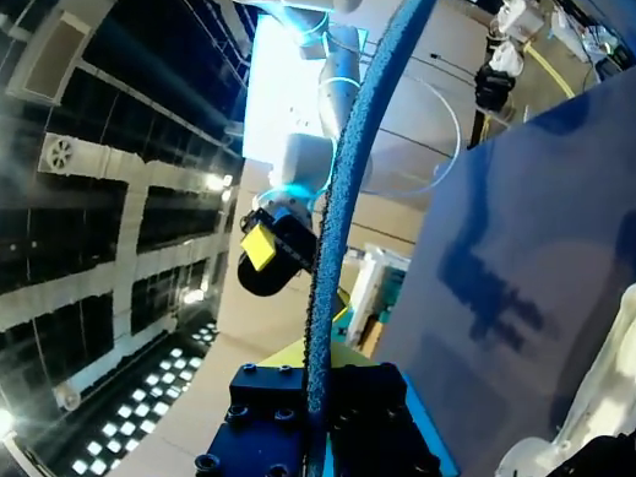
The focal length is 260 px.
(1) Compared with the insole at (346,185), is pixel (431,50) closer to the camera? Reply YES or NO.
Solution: NO
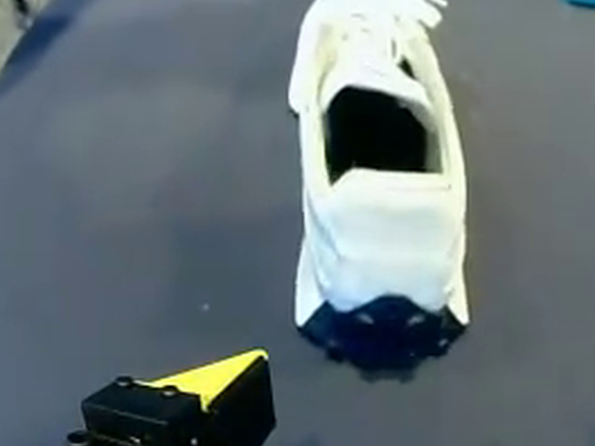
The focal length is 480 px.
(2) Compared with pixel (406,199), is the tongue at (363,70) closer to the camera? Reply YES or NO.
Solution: NO
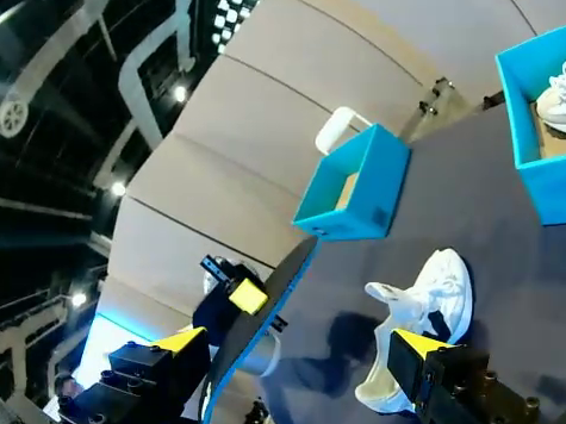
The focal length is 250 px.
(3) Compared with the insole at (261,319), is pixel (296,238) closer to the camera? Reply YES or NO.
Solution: NO
